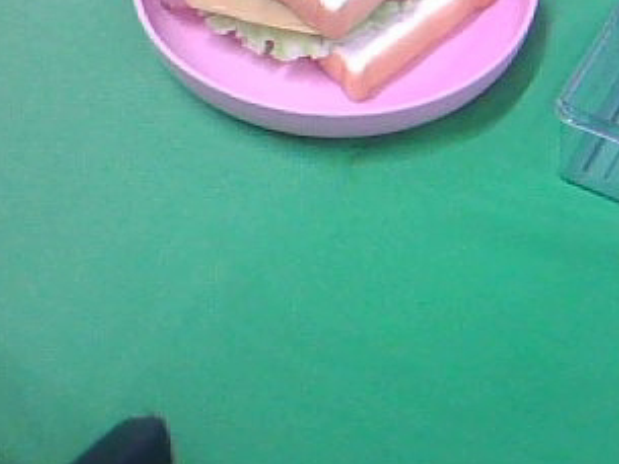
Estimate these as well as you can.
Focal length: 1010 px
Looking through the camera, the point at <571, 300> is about 41.5 centimeters away.
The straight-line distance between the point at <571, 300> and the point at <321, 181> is 12.6 centimeters.
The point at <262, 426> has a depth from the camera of 38.9 centimeters.
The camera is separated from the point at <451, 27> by 51.6 centimeters.
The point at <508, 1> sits 51.8 centimeters from the camera.
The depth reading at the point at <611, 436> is 37.6 centimeters.
